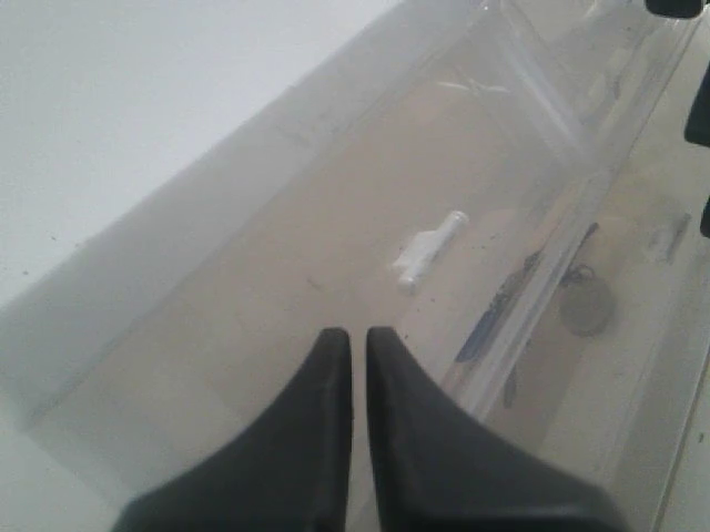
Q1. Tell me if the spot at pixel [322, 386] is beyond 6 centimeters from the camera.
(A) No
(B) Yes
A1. B

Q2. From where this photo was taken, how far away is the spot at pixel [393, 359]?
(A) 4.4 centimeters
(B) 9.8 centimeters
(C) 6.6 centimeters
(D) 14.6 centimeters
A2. B

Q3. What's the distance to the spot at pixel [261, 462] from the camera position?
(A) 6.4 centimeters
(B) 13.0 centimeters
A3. A

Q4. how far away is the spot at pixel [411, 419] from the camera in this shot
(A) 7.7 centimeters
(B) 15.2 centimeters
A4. A

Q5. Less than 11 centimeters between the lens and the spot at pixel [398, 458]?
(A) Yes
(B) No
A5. A

